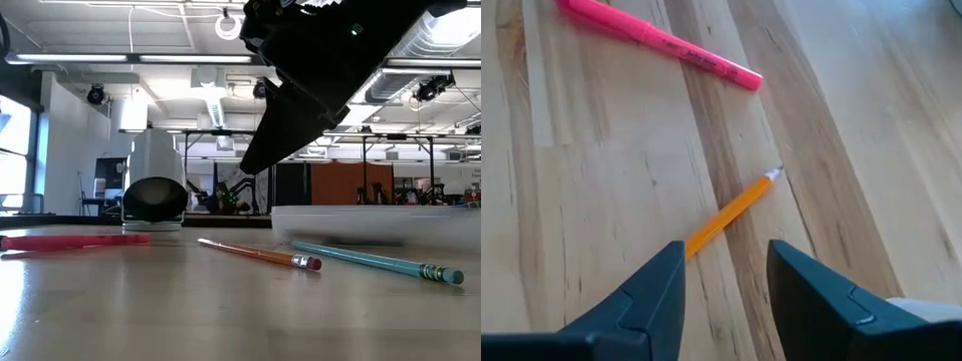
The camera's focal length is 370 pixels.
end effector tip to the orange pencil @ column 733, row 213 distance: 8 cm
